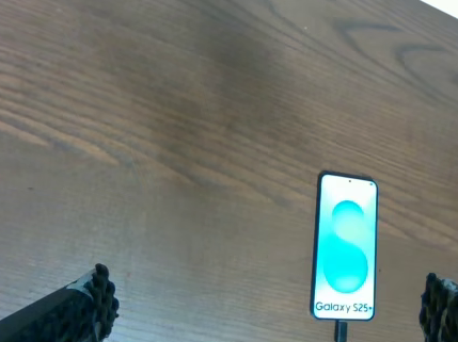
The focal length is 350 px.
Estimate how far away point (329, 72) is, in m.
0.430
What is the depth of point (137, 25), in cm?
36.2
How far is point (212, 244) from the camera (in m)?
0.347
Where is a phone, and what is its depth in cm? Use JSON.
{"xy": [345, 245], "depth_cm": 38.6}
